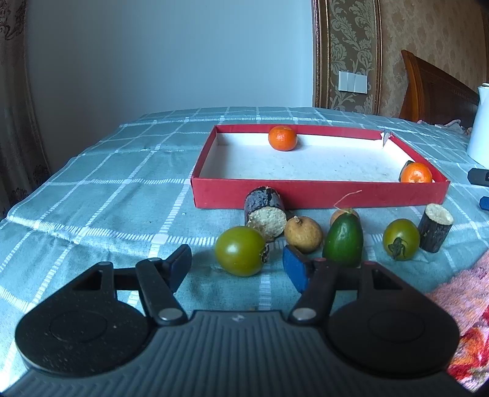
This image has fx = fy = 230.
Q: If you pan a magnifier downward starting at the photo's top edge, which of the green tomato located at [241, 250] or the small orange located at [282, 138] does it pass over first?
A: the small orange
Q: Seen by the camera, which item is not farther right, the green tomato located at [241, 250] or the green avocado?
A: the green tomato
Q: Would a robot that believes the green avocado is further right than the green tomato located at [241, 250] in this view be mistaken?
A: no
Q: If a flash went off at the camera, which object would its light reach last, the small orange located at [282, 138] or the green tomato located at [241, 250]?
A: the small orange
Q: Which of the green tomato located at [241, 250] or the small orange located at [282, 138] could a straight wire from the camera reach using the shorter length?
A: the green tomato
